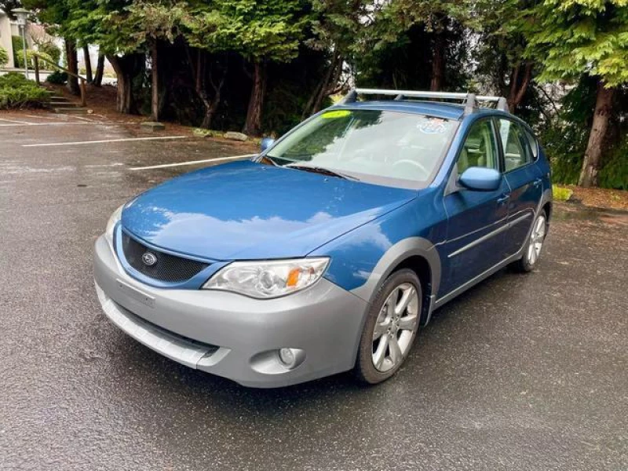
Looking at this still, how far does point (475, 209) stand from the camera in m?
3.61

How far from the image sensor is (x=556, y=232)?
6.89 meters

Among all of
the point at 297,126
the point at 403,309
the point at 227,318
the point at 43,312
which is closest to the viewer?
the point at 227,318

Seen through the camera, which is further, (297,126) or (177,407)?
(297,126)

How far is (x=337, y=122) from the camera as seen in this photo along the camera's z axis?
13.8 feet

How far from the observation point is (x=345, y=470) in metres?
2.33

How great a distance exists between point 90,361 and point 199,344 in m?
0.90

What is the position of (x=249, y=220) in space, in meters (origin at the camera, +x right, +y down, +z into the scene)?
(-0.35, -0.08, 2.76)

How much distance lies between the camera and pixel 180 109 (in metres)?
19.2

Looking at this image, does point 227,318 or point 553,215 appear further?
point 553,215

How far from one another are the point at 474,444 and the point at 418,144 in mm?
2041

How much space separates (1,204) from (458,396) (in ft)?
19.2

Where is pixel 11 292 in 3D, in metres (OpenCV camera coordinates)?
(-2.28, 0.43, 3.88)

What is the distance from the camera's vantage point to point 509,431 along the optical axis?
8.76ft

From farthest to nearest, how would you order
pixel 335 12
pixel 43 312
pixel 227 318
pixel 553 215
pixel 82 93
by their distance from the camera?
1. pixel 82 93
2. pixel 335 12
3. pixel 553 215
4. pixel 43 312
5. pixel 227 318

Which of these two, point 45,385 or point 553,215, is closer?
point 45,385

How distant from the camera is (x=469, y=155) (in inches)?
148

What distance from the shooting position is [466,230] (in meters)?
3.53

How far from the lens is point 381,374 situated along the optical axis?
2953 millimetres

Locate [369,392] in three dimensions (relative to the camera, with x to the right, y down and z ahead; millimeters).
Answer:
(314, 894, 2920)

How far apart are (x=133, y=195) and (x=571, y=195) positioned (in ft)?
24.1

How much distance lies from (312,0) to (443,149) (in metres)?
10.4

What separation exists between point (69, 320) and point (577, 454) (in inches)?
125
